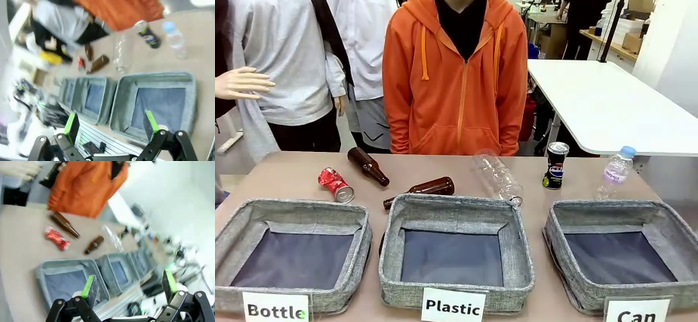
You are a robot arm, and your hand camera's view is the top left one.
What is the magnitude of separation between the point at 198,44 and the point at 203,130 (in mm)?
298

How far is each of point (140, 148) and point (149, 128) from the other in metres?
0.354

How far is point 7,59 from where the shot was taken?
13.191ft

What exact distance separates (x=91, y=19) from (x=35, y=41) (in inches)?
24.41

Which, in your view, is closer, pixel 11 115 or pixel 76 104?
pixel 76 104

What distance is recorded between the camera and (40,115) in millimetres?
2115

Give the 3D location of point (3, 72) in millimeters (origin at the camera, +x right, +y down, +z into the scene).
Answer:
(-4500, -443, 3887)

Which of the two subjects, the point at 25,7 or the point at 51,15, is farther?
the point at 25,7

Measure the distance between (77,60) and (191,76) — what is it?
0.989 meters

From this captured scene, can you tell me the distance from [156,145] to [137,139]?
0.306m

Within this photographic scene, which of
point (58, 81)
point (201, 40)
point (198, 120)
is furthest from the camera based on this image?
point (58, 81)

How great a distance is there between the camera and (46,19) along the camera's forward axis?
91.4 centimetres

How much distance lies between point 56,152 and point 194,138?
1.224 feet

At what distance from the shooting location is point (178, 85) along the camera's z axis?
0.365 m

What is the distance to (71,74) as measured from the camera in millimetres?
1117

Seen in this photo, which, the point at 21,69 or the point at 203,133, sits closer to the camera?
the point at 203,133

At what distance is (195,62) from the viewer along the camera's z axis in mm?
345

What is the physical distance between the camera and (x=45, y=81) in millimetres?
2375

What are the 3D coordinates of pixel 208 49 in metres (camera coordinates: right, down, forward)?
(0.353, -0.119, 0.313)

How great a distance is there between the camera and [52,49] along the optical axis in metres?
1.176

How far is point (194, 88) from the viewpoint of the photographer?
260mm

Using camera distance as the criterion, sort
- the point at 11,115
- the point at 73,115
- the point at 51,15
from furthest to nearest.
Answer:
the point at 11,115, the point at 51,15, the point at 73,115

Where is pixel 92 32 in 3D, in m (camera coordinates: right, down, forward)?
(-0.160, -0.535, 1.203)
